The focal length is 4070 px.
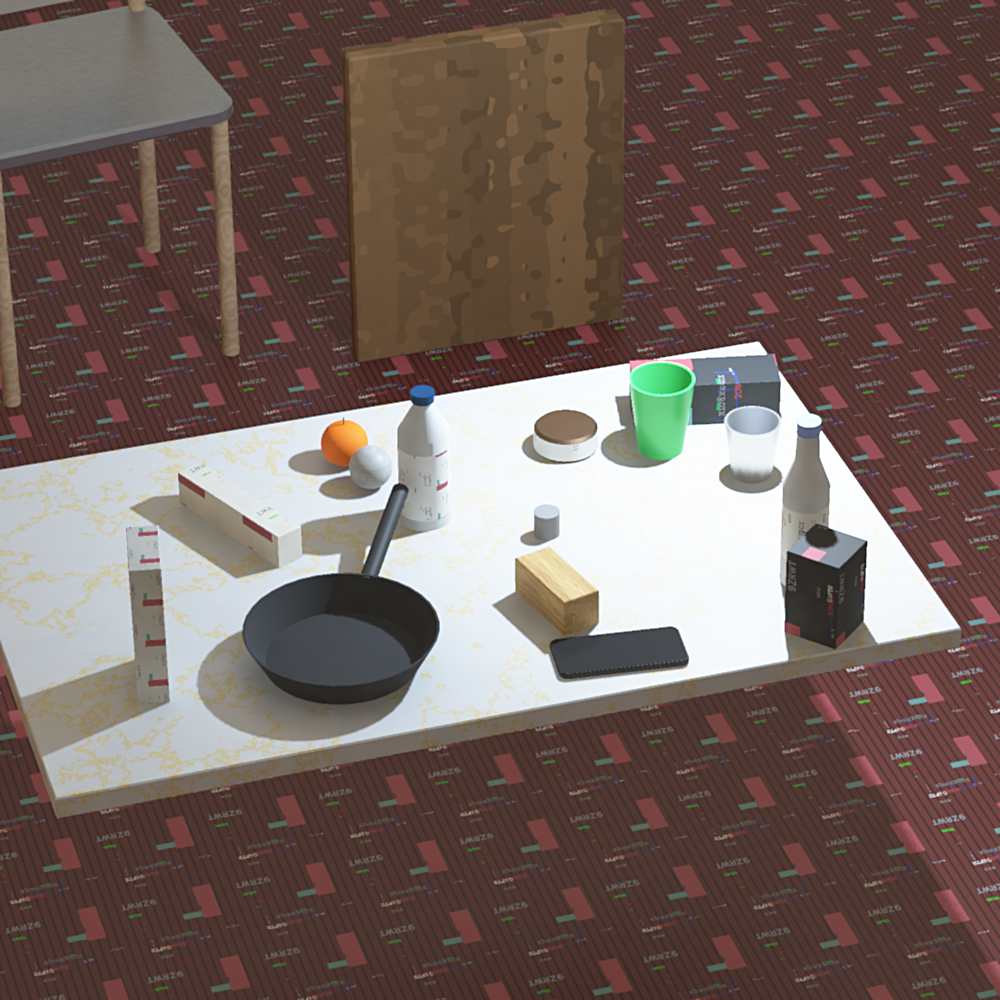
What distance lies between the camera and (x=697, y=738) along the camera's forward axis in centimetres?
582.6

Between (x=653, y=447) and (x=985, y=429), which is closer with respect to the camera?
(x=653, y=447)

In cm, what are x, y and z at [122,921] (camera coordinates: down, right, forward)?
(56.8, -50.9, 549.2)

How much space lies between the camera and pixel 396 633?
4.993 metres

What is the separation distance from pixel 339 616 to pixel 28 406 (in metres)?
1.702

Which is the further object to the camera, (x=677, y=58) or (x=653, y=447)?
(x=677, y=58)

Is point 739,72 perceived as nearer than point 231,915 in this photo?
No

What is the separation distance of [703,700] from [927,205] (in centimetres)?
154.0

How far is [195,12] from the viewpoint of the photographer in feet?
25.592

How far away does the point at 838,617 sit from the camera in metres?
4.938

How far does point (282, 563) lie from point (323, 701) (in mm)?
304

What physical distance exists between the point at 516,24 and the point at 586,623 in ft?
5.746

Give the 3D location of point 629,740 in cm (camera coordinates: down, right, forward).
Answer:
(34.4, 18.5, 582.4)

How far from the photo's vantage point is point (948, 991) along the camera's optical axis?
5353 millimetres

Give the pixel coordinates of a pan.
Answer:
(344, 628)

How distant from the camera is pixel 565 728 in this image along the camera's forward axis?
5850 millimetres

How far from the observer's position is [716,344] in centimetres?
674.5

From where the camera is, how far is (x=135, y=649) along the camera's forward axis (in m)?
4.837
